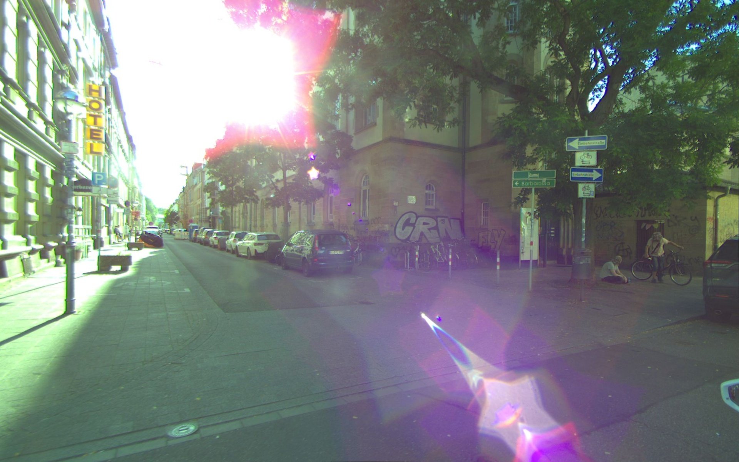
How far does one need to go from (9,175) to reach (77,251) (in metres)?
6.87

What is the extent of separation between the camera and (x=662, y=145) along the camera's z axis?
28.9 ft

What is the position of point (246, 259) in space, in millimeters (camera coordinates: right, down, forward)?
(-5689, 1128, 17123)

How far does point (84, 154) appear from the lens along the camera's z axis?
22.4 meters

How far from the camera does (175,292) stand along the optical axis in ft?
27.7

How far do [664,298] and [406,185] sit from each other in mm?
9674

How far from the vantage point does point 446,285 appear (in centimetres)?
1028

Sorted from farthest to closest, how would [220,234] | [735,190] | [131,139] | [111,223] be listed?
[131,139], [111,223], [220,234], [735,190]

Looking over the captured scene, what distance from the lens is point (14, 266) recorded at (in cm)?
1024

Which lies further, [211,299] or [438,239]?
[438,239]

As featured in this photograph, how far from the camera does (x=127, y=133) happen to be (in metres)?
57.1

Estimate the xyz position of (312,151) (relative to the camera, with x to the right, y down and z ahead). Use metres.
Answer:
(-3.03, -4.04, 19.26)

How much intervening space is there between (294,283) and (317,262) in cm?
228

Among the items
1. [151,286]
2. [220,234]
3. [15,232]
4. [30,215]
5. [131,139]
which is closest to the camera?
[151,286]

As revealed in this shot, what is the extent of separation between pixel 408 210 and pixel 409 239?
121 centimetres

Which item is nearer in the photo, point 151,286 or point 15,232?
point 151,286

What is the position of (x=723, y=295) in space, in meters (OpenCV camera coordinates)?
(6.11, 1.02, 6.58)

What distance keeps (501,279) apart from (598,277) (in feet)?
9.49

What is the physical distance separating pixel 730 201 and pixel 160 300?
20846 millimetres

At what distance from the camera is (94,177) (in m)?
12.5

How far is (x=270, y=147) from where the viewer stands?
1759 cm

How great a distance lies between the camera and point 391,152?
15730 millimetres

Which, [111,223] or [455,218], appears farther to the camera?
[111,223]
